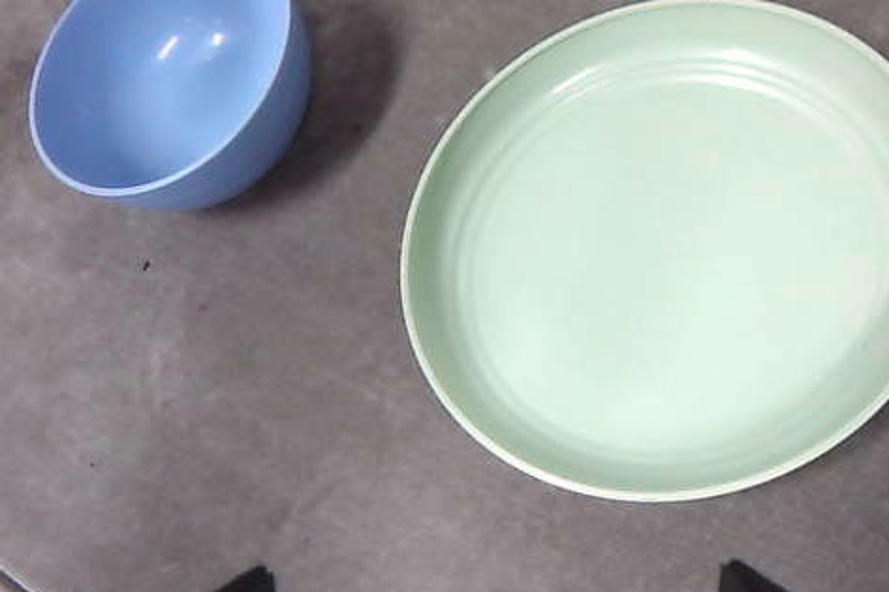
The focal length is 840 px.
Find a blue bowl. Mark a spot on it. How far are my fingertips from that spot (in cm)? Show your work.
Where the fingertips would meet: pixel (502, 591), depth ~ 12.3 cm
Blue bowl: pixel (170, 91), depth ~ 43.1 cm
Forward = object depth - fingertip depth = 43.1 - 12.3 = 30.8 cm
Right of the fingertips ~ -16.6 cm
Down from the fingertips ~ -18.0 cm
Straight-line distance = sqrt(forward**2 + right**2 + down**2) = sqrt(30.8**2 + (-16.6)**2 + (-18.0)**2) = 39.3 cm
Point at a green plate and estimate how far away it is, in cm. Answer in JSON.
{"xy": [679, 245], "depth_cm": 33.3}
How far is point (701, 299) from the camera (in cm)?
32.3
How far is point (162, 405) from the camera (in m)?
0.385
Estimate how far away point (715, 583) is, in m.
0.295
